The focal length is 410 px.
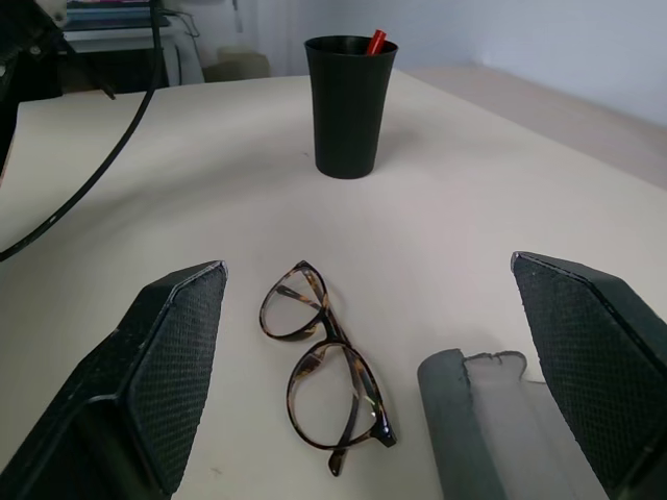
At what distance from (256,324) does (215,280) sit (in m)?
0.162

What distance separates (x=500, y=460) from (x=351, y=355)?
89 millimetres

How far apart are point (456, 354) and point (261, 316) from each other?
4.64 inches

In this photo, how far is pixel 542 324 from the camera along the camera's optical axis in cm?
8.8

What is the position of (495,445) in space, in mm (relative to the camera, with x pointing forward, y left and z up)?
(193, -79, -93)

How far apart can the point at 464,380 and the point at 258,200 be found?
0.777ft

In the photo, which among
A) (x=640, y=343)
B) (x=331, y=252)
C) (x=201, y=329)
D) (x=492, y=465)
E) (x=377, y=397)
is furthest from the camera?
(x=331, y=252)

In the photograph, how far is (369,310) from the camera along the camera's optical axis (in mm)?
262

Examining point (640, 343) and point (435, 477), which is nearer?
point (640, 343)

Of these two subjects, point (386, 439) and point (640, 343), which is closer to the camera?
point (640, 343)

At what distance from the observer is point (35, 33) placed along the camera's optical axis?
236 mm

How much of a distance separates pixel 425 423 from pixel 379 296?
0.295 feet

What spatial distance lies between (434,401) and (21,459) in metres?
0.182

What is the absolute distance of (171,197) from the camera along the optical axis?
0.363 meters

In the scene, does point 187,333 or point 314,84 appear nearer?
point 187,333

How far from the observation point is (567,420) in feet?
0.258

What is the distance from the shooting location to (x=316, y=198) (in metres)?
0.374

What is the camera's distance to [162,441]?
0.065 metres

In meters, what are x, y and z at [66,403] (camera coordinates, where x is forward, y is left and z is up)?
(0.055, 0.036, -0.021)

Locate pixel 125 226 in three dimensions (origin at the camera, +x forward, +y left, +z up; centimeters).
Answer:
(32.5, 16.1, 1.8)

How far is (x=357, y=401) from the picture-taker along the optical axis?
0.694 feet

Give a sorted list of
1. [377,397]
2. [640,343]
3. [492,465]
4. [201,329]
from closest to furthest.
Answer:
1. [640,343]
2. [201,329]
3. [492,465]
4. [377,397]

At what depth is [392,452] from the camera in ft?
0.626
